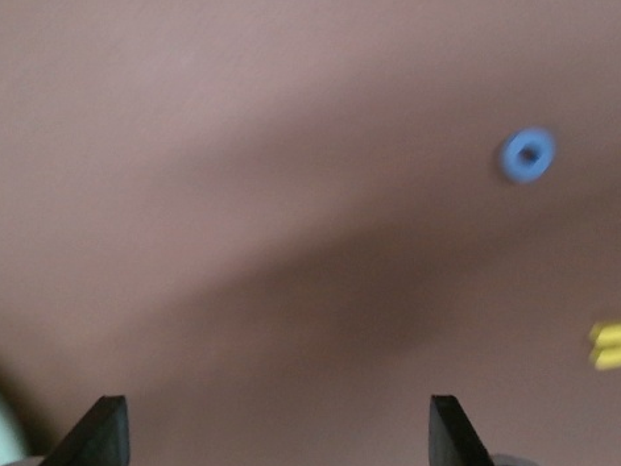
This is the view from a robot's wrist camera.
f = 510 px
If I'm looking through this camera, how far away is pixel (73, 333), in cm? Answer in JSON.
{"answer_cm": 28.3}

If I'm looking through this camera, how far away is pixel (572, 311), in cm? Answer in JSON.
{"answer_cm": 29.7}

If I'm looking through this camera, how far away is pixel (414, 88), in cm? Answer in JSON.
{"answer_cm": 25.8}

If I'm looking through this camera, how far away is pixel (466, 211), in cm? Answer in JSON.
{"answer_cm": 27.7}

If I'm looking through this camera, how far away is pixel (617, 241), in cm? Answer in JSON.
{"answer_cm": 28.6}

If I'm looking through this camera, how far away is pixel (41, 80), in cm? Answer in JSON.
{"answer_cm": 24.7}

